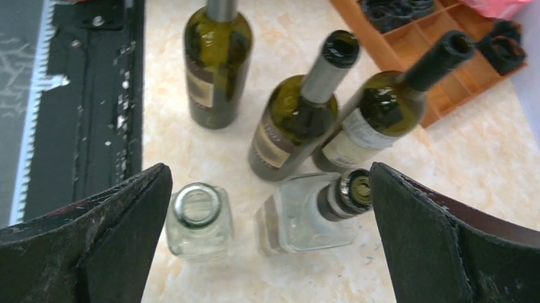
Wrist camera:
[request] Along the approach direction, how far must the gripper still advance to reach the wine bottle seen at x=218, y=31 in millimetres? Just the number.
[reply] 194
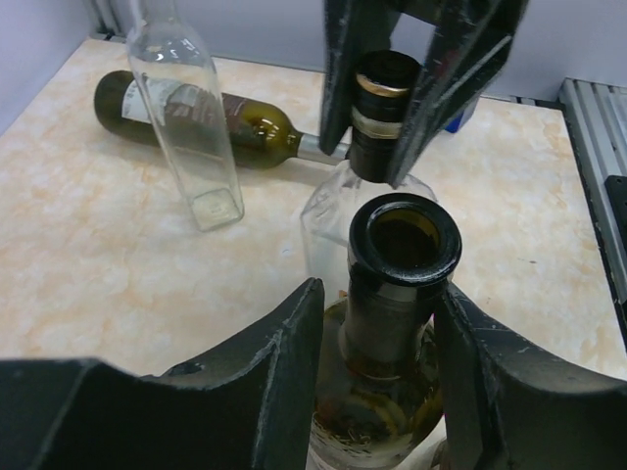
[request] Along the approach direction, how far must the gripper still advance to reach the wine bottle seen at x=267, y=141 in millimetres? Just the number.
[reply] 293
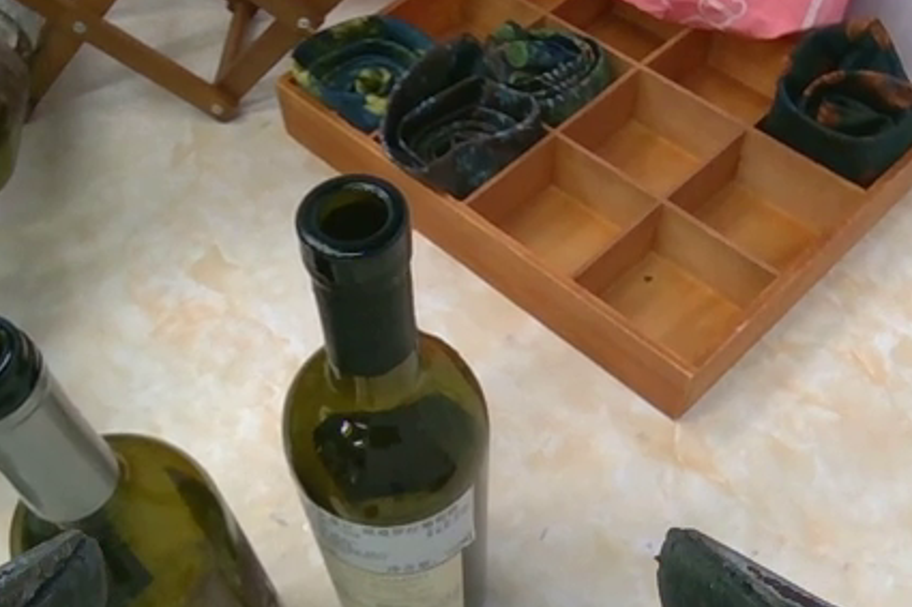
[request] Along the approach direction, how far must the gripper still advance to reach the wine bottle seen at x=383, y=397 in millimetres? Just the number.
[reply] 116
